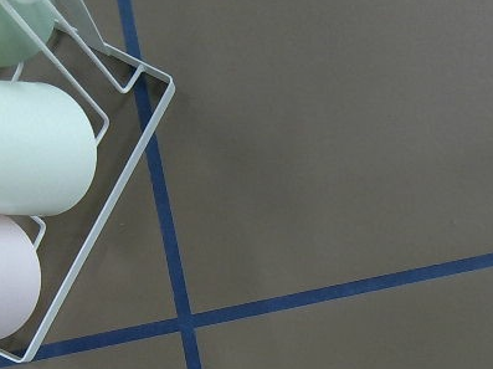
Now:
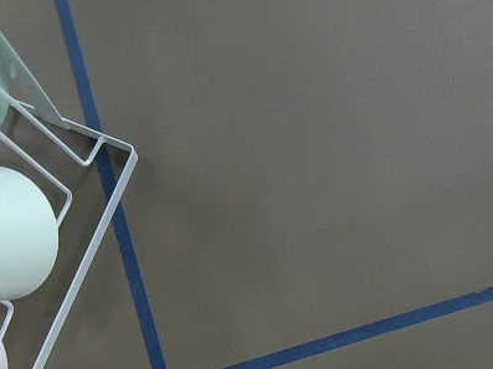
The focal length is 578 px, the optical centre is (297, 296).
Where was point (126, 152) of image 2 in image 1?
[164, 83]
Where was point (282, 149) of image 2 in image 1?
[319, 93]
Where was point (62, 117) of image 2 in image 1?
[104, 42]
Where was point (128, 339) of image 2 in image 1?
[153, 268]
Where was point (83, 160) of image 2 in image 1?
[122, 87]
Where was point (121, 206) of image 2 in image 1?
[155, 136]
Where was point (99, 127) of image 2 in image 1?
[139, 55]
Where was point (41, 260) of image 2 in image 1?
[78, 179]
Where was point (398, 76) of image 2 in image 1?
[441, 28]
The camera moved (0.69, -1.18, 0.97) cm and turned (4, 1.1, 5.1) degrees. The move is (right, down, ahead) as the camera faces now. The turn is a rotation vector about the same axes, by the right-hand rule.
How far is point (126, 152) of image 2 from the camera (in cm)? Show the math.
Match in image 1: (164, 83)
Lens distortion: small
Without the rotation = (164, 83) rotated by (-4, -1.1, -5.1) degrees = (139, 140)
Parallax in x = 139 - 126 = 13 px
Pixels from centre = 139 - 297 = -158 px
Depth = (focal length * move right - pixels from centre * move ahead) / parallax = (578 * 0.69 - (-158) * 0.97) / 13 = (398.82 - (-153.26)) / 13 = 552.08 / 13 = 42.5 cm
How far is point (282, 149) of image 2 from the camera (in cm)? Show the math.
Match in image 1: (319, 93)
Lens distortion: small
Without the rotation = (319, 93) rotated by (-4, -1.1, -5.1) degrees = (292, 137)
Parallax in y = 137 - 149 = -12 px
Pixels from centre = 137 - 296 = -159 px
Depth = (focal length * move down - pixels from centre * move ahead) / parallax = (578 * (-1.18) - (-159) * 0.97) / (-12) = (-682.04 - (-154.23)) / (-12) = -527.81 / (-12) = 44.0 cm
